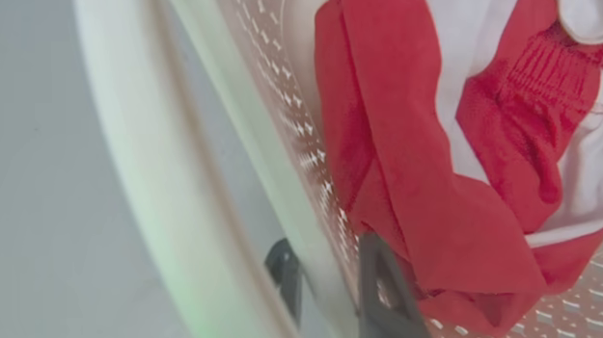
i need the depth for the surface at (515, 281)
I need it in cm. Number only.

15.9

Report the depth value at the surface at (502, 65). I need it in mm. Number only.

181

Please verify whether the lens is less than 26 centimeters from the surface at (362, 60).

yep

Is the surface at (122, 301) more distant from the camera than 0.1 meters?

yep

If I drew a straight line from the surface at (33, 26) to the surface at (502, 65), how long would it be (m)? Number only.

0.249

